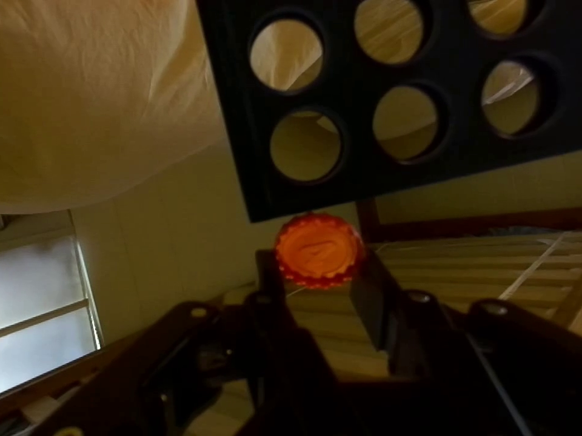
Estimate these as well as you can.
**Give your best guess for how wide the red disc is.**
32 mm

**Measure the straight-line distance from the red disc seen at (319, 251) to the board seen at (356, 137).**
41 mm

